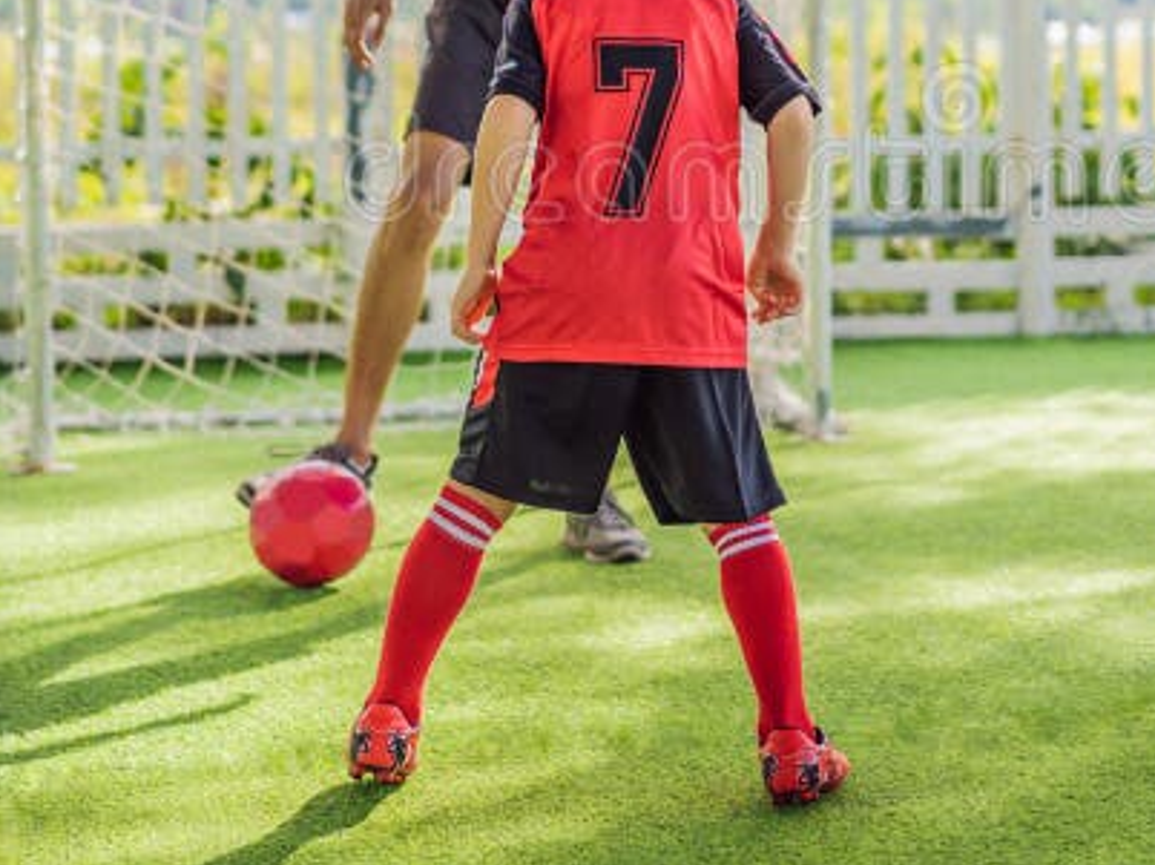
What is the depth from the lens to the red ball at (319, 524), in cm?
347.5
